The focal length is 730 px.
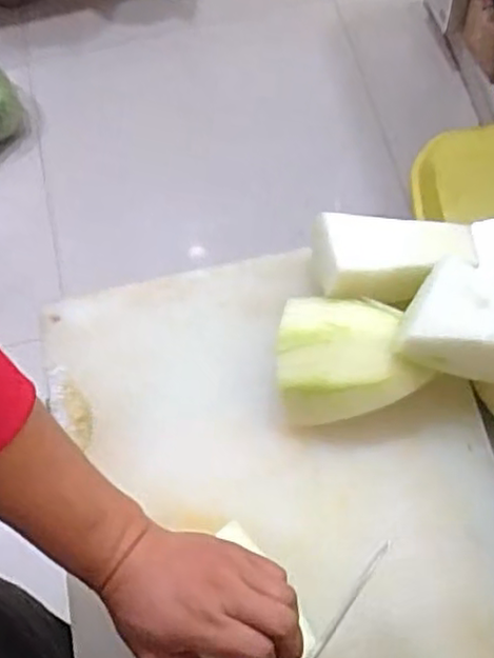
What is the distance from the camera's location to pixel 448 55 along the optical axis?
180.6 cm

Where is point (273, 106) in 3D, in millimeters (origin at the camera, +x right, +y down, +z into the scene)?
(70, -542, 1886)

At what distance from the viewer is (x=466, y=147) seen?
1169 millimetres

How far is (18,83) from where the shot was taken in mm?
1881

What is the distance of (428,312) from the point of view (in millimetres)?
557

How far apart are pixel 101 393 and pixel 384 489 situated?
250 millimetres

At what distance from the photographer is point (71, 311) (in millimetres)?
660

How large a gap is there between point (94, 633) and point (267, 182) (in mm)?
1516

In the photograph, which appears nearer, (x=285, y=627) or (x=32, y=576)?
(x=285, y=627)

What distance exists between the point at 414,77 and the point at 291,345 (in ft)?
4.82

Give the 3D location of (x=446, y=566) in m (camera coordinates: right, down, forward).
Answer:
(0.151, 0.180, 0.526)

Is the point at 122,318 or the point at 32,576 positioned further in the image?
the point at 32,576

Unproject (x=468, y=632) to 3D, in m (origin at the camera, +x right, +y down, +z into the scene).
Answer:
(0.163, 0.223, 0.504)

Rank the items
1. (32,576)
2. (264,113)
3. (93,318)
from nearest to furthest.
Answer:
1. (93,318)
2. (32,576)
3. (264,113)

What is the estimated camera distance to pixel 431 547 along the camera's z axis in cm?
53.2

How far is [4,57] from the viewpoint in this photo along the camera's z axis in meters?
1.90

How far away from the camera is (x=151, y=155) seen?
1.93 metres

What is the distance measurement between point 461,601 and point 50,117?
170.3cm

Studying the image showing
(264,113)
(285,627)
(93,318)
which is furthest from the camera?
(264,113)

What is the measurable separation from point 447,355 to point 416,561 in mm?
158

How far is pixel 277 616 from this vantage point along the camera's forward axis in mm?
428

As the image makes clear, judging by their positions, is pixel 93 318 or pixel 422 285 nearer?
pixel 422 285

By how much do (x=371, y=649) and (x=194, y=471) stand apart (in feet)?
0.65
